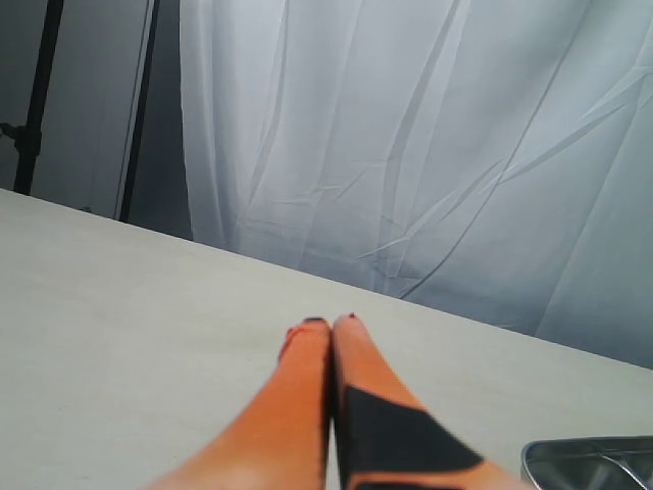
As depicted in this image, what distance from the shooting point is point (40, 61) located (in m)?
0.71

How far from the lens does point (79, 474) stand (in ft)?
1.06

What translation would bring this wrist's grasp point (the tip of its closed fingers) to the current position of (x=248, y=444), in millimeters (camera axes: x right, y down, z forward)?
(-12, -2, -51)

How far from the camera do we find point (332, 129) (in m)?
0.73

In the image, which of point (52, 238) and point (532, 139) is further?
point (532, 139)

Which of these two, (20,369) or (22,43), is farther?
(22,43)

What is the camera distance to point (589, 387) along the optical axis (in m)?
0.64

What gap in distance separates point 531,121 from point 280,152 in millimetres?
362

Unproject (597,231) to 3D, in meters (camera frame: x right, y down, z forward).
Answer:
(0.403, 0.014, 0.751)

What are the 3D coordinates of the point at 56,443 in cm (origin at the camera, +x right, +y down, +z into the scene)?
(-18.0, 14.8, 34.0)

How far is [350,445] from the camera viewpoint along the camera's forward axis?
72mm

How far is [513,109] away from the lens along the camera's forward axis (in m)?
0.71

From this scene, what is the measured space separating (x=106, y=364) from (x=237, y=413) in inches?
4.63

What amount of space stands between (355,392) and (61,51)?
1.12 meters

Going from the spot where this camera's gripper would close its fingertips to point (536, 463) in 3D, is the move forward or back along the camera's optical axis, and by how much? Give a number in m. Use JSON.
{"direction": "forward", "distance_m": 0.249}

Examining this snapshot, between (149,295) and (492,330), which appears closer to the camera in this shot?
(149,295)

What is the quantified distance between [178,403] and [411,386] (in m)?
0.24

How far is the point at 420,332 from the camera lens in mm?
644

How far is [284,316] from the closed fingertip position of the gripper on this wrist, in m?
0.47

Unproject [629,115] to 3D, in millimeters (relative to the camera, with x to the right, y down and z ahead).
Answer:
(418, -146, 699)

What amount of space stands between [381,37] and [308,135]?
6.61 inches

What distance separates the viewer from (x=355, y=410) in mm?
78

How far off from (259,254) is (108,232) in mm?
232

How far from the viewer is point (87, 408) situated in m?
0.38

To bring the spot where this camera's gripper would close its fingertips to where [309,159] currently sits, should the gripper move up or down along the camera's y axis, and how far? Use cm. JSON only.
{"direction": "up", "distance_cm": 12.5}

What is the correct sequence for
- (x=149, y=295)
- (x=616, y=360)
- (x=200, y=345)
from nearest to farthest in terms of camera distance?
(x=200, y=345) < (x=149, y=295) < (x=616, y=360)

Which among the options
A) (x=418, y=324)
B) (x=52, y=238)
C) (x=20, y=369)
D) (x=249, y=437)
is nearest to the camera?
(x=249, y=437)
